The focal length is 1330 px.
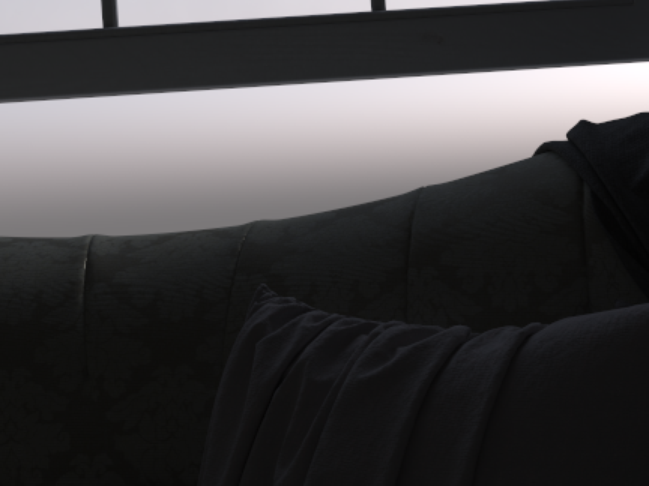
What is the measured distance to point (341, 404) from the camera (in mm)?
1214

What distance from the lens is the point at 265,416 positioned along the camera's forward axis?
1.29m

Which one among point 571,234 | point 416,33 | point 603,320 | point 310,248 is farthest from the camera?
point 416,33

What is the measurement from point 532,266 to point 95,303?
506 mm

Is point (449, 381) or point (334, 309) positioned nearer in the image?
point (449, 381)

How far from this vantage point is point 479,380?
116 cm

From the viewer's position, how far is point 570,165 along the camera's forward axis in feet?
5.14

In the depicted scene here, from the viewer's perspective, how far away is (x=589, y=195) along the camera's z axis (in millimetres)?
1505

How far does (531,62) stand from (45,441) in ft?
3.26

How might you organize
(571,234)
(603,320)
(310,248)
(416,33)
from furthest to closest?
(416,33) > (310,248) > (571,234) > (603,320)

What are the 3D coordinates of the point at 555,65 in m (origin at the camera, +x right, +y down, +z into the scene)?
(0.37, -0.28, 2.10)

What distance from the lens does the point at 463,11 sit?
6.90 feet

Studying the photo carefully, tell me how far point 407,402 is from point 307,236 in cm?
47

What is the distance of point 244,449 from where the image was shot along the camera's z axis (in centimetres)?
129

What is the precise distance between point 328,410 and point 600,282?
0.39 metres

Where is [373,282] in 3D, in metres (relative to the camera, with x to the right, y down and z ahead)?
(0.06, 0.05, 1.53)

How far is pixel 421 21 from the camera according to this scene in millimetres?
2106

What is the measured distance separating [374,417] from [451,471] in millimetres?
100

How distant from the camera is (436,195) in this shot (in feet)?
5.31

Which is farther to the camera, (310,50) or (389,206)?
(310,50)

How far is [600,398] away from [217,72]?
1173mm

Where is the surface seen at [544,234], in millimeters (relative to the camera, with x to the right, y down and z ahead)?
(249, -9, 1493)

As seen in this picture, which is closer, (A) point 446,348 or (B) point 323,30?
(A) point 446,348
